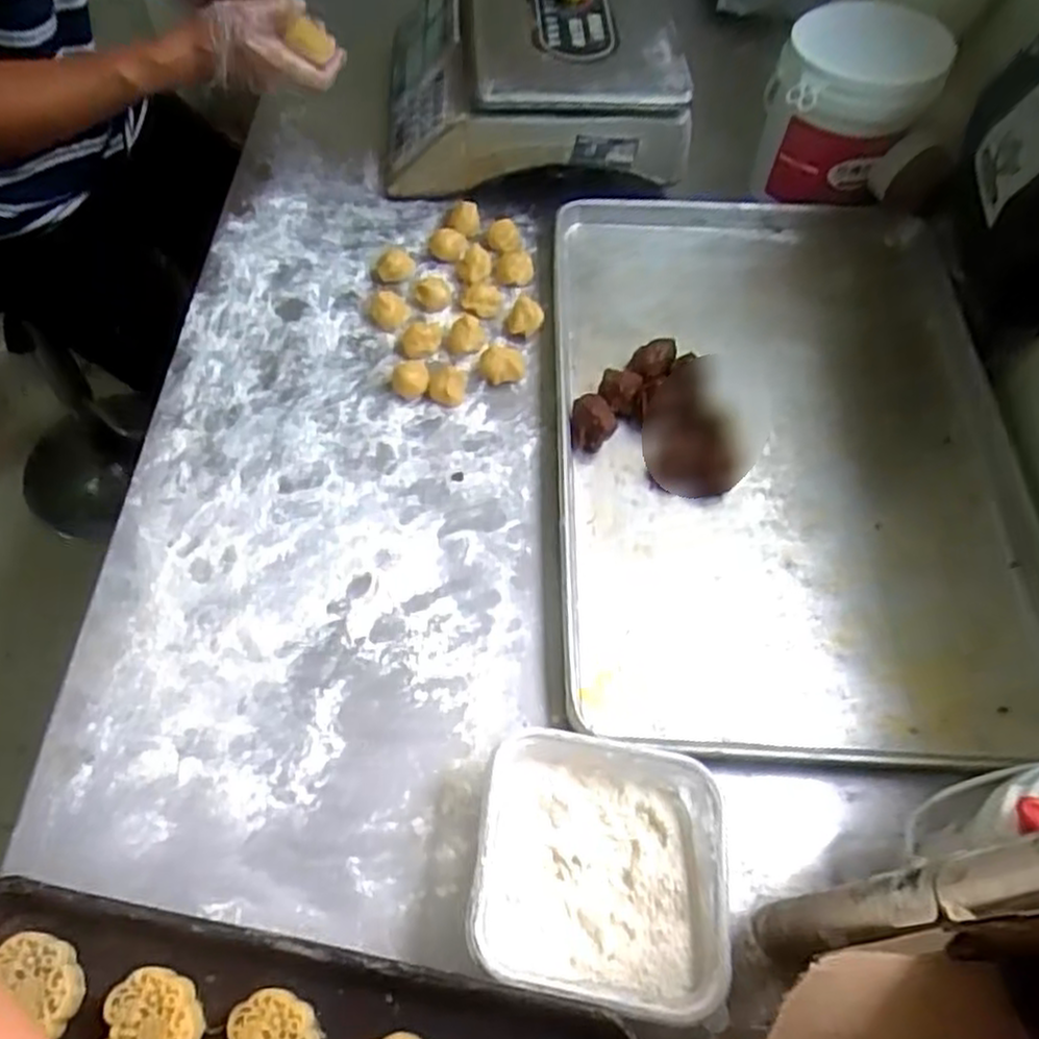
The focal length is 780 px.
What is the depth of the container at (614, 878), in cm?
52.5
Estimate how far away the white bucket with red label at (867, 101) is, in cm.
82.0
